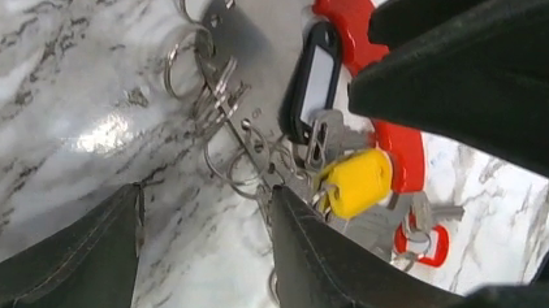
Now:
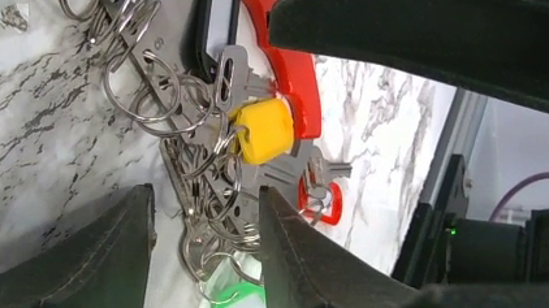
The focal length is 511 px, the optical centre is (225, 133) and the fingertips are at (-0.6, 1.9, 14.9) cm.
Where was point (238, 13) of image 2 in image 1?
[338, 79]
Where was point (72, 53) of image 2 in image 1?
[182, 121]
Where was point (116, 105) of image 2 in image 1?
[212, 168]
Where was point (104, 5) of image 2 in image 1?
[209, 84]
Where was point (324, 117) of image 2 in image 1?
[432, 163]
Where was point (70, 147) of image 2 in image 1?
[177, 196]
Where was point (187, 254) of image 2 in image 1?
[275, 285]
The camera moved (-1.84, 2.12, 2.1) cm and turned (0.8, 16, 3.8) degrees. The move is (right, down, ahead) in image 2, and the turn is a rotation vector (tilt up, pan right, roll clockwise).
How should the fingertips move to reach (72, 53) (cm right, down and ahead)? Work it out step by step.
In image 1: (182, 121)
Lens distortion: small
Corrected for the turn = (182, 121) rotated by (-0.8, -16, -3.8) degrees = (30, 136)
Disparity in y = 136 - 53 = 83 px
Pixels from centre = 136 - 133 = 3 px
Depth = (focal length * move down - pixels from centre * move ahead) / disparity = (511 * 2.12 - 3 * 2.1) / 83 = (1083.32 - 6.3) / 83 = 1077.02 / 83 = 13.0 cm
Right of the camera = (x - centre x) * depth / focal length = (72 - 225) * 13.0 / 511 = -3.9 cm
Down from the camera = (y - centre y) * depth / focal length = (53 - 133) * 13.0 / 511 = -2.0 cm
From the fingertips = (right, down, depth) - fingertips = (-3.9, -2.0, 13.0) - (-0.6, 1.9, 14.9) = (-3.3, -3.9, -1.9) cm
If I closed now, would that point be between the fingertips? no
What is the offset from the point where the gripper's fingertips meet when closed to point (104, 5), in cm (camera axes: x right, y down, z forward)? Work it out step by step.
In image 1: (209, 84)
Lens distortion: small
Corrected for the turn = (209, 84) rotated by (-0.8, -16, -3.8) degrees = (58, 95)
Disparity in y = 95 - 5 = 90 px
Pixels from centre = 95 - 133 = -38 px
Depth = (focal length * move down - pixels from centre * move ahead) / disparity = (511 * 2.12 - (-38) * 2.1) / 90 = (1083.32 - (-79.8)) / 90 = 1163.12 / 90 = 12.9 cm
Right of the camera = (x - centre x) * depth / focal length = (104 - 225) * 12.9 / 511 = -3.1 cm
Down from the camera = (y - centre y) * depth / focal length = (5 - 133) * 12.9 / 511 = -3.2 cm
From the fingertips = (right, down, depth) - fingertips = (-3.1, -3.2, 12.9) - (-0.6, 1.9, 14.9) = (-2.5, -5.1, -2.0) cm
If I closed now, would that point be between the fingertips? no
